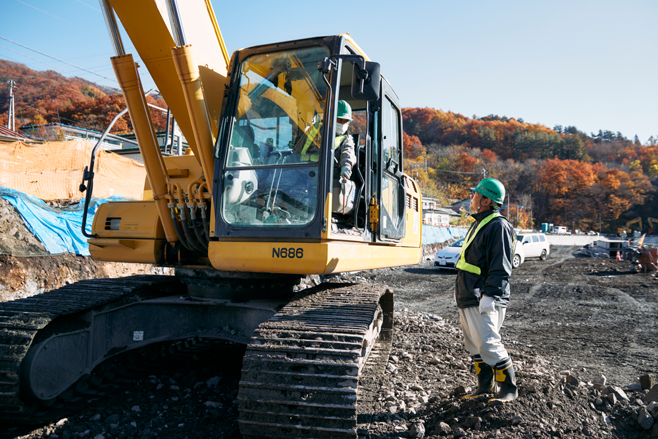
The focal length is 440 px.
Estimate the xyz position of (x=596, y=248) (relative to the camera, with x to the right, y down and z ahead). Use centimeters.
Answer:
(1516, 164, 2505)

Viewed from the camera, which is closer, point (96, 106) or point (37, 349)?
point (37, 349)

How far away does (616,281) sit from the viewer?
14188mm

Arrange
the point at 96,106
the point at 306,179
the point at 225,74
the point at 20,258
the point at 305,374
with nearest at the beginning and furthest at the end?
the point at 305,374
the point at 306,179
the point at 225,74
the point at 20,258
the point at 96,106

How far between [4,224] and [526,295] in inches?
454

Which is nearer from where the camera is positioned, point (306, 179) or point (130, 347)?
point (306, 179)

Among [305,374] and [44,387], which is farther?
[44,387]

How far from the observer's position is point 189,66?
3.37 m

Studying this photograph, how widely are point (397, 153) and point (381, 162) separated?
116cm

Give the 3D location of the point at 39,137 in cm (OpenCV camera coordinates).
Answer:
(-1732, -493, 2647)

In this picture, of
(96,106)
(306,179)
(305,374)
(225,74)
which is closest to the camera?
(305,374)

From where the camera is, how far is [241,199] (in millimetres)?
3375

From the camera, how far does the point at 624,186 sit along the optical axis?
79.2 metres

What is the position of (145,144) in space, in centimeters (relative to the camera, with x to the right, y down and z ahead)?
(-160, -65, 385)

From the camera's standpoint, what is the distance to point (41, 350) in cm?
323

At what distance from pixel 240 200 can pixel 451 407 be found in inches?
90.3

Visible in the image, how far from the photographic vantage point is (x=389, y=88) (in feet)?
14.9

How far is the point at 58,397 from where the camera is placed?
11.4 ft

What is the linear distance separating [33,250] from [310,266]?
7225 millimetres

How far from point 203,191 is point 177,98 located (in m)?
0.83

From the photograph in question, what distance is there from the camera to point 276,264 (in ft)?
10.2

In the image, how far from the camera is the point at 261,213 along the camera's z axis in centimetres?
329

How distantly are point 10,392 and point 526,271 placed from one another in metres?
17.7
